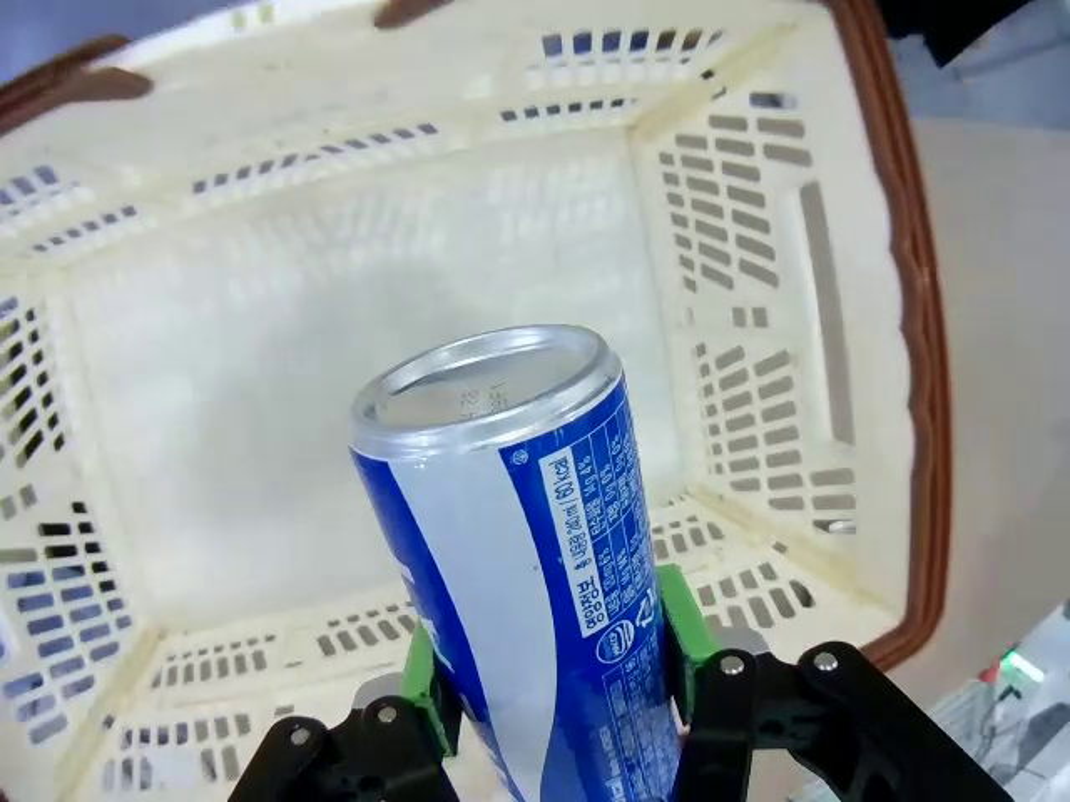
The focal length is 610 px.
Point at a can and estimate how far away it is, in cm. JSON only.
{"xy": [495, 458], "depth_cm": 9.0}
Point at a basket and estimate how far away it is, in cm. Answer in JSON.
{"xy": [270, 199], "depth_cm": 29.5}
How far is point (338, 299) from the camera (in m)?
0.313
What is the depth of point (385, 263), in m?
0.316
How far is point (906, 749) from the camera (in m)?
0.076
